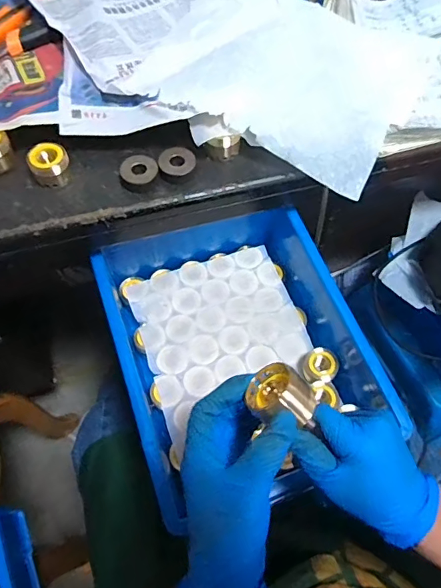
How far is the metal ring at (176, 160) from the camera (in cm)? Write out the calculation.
Endpoints: (157, 162), (196, 162)
True span ≈ 4.3 cm
Span in pixels = 196 - 157 = 39 px
Focal length ≈ 440 px
Depth = focal length · true span / span in pixels = 440 · 4.3 / 39 = 48.5 cm
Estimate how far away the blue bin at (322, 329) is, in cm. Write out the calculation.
Endpoints: (92, 257), (412, 433)
True span ≈ 45.0 cm
Span in pixels = √((412 - 92)² + (433 - 257)²) = 365 px
Depth = focal length · true span / span in pixels = 440 · 45.0 / 365 = 54.2 cm
